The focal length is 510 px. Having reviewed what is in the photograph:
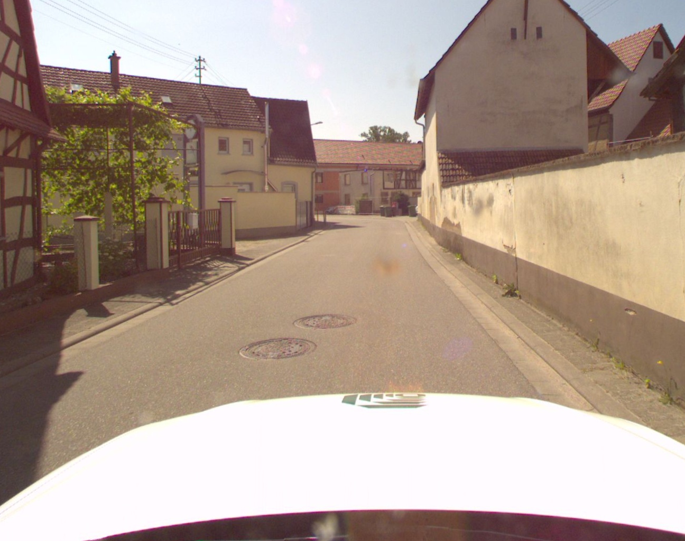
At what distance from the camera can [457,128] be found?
16.6 metres

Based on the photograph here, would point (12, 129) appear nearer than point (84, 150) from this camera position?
Yes

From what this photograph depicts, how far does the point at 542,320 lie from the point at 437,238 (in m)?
11.7

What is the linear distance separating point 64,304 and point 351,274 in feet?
17.3

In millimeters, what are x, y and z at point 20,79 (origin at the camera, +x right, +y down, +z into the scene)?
(-5736, -3418, 9249)

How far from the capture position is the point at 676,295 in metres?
3.55

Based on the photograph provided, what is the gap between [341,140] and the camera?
74.2 metres

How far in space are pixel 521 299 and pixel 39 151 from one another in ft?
30.6

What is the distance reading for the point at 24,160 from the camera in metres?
9.82

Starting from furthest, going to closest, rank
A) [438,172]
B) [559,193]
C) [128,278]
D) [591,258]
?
[438,172] > [128,278] > [559,193] > [591,258]

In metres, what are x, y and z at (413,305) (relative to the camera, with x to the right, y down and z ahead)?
(1.09, 0.48, 7.65)

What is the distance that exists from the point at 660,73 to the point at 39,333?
10.8m

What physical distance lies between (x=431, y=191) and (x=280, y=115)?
17.1m

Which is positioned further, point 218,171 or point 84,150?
point 218,171

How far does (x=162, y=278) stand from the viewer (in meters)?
11.1

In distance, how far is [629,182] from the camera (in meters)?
4.03

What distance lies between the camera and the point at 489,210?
9.36 meters

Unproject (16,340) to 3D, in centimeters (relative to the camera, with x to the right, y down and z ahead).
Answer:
(-390, 78, 666)

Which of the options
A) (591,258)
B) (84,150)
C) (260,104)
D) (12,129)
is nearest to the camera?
(591,258)

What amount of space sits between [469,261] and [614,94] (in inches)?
806

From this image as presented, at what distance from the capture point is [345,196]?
65.4m

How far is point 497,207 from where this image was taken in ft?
28.6

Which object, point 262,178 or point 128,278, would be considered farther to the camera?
point 262,178
